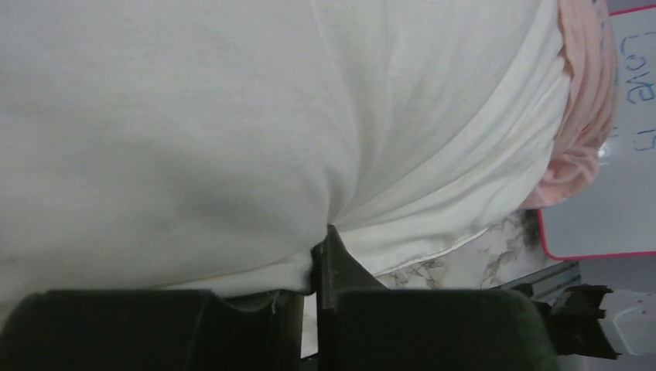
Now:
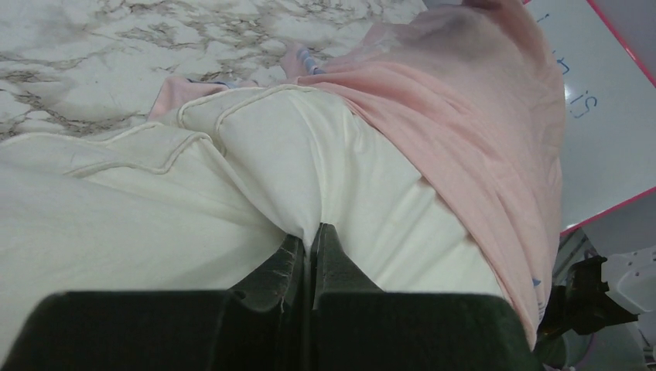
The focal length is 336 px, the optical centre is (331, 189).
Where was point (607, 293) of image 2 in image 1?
[600, 320]
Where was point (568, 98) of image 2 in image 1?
[637, 129]
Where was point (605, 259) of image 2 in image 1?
[610, 291]
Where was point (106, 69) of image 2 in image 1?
out of view
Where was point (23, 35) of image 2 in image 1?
out of view
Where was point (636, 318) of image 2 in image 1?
[615, 356]
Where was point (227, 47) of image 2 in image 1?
out of view
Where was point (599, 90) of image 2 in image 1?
out of view
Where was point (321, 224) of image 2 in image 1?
moved
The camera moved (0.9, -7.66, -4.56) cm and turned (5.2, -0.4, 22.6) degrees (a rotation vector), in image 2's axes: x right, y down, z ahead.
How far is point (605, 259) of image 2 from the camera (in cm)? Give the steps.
Same point in image 1: (610, 291)
Lens distortion: small
With the camera's turn undone = (610, 291) rotated by (-5.2, 0.4, -22.6) degrees = (643, 205)
Shift in y = 205 - 259 = -54 px
Pixels from centre = 205 - 189 = 16 px
Depth = (focal length · move down - pixels from centre · move ahead) / shift = (336 · (-7.66) - 16 · (-4.56)) / (-54) = (-2573.76 - (-72.96)) / (-54) = -2500.8 / (-54) = 46.3 cm
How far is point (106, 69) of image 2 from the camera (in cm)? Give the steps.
Same point in image 1: out of view, so can't triangulate
Estimated depth ≈ 37.3 cm
